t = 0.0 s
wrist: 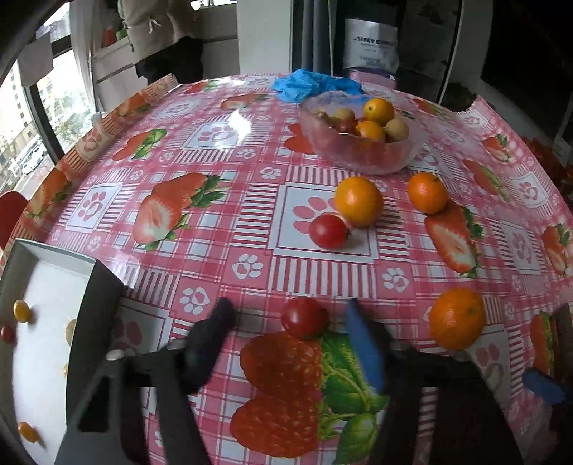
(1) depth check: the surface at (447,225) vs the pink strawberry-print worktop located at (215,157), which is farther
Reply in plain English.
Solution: The pink strawberry-print worktop located at (215,157).
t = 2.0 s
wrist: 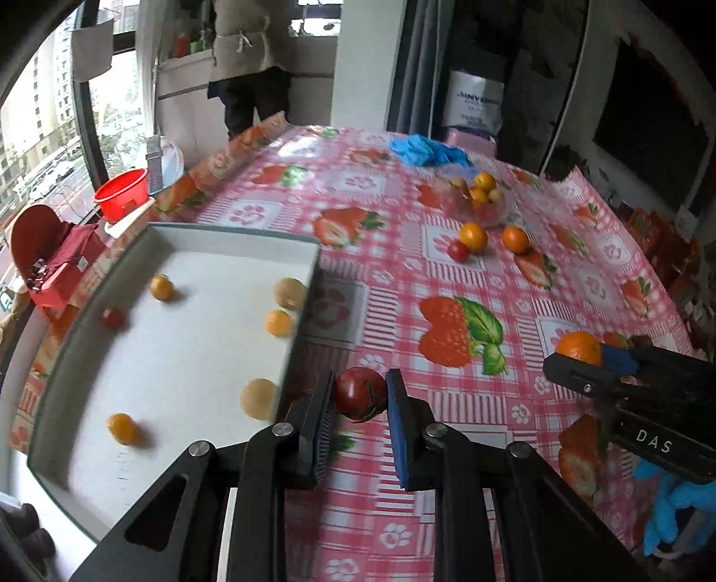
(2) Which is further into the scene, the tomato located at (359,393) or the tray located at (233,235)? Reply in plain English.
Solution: The tray is the more distant one.
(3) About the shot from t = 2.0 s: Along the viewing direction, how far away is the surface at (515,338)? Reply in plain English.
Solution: The surface at (515,338) sits about 9.3 inches away.
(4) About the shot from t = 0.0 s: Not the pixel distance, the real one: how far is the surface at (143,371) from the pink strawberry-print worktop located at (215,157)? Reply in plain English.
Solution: Roughly 8.0 inches in a straight line.
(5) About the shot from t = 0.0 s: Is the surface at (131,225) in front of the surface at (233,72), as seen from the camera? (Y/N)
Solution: Y
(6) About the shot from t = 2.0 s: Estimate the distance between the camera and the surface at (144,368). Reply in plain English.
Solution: Approximately 6.7 inches.
